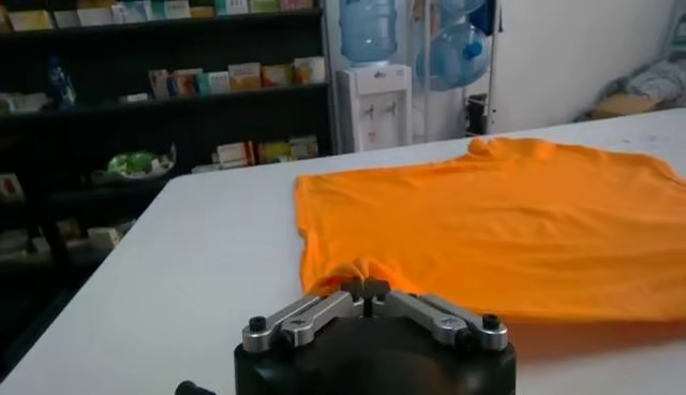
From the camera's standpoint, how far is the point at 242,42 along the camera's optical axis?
170.0cm

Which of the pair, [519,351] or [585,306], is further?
[585,306]

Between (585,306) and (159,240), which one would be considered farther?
(159,240)

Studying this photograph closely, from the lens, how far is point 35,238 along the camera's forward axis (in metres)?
1.82

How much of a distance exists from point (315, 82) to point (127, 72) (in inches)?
35.93

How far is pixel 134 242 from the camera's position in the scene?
0.47 m

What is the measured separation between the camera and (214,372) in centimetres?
26.5

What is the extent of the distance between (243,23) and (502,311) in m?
1.77

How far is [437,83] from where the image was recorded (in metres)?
1.68

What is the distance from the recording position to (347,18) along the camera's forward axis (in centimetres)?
152.6

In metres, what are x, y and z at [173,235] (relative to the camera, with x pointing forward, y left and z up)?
(0.474, 0.229, -0.043)

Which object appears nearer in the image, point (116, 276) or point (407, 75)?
point (116, 276)

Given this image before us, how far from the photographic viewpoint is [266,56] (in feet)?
5.71

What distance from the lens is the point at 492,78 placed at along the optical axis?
5.469ft

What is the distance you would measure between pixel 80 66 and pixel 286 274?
185.8cm

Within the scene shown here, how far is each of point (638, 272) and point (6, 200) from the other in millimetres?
2254

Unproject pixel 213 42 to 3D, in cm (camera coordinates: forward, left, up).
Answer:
(168.1, 61.9, 76.7)
